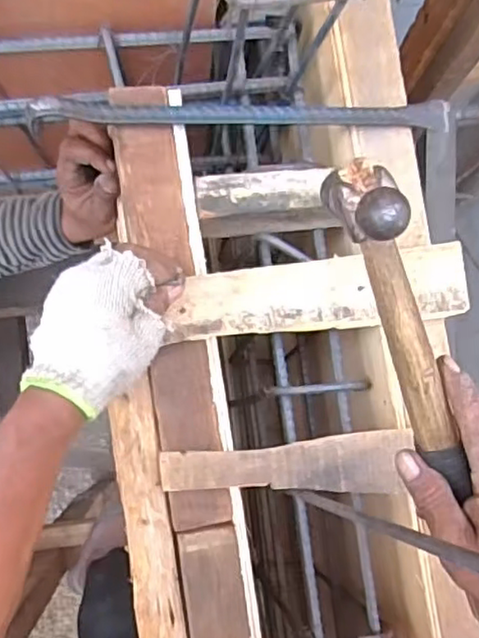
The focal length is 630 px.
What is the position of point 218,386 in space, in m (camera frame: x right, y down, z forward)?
(-0.018, 0.060, 0.548)

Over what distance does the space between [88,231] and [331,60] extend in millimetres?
297

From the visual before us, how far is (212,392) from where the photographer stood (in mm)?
546

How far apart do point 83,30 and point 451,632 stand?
65.8 cm

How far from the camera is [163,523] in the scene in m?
0.52

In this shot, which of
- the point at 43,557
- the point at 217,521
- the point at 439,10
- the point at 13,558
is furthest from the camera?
the point at 43,557

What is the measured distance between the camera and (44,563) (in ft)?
3.38

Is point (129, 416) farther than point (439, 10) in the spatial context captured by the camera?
No

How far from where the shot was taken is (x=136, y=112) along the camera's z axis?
56.1 centimetres

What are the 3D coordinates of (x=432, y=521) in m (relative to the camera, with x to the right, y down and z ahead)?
(0.116, 0.122, 0.366)

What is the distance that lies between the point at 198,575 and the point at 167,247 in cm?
28.0

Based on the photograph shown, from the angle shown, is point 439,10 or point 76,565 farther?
point 76,565

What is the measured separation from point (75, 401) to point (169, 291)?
0.373 ft

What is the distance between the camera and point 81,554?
43.10 inches

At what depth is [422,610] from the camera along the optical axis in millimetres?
564

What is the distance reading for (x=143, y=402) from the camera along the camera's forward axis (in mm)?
534

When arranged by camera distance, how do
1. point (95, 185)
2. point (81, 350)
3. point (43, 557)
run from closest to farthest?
point (81, 350)
point (95, 185)
point (43, 557)

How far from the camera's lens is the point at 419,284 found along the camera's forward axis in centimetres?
57.8

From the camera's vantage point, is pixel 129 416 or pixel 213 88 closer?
pixel 129 416

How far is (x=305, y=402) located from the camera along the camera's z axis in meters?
0.78

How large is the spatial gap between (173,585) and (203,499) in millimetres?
75

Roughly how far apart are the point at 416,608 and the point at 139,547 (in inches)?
10.69

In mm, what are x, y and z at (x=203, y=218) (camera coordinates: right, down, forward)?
(-32, -90, 579)
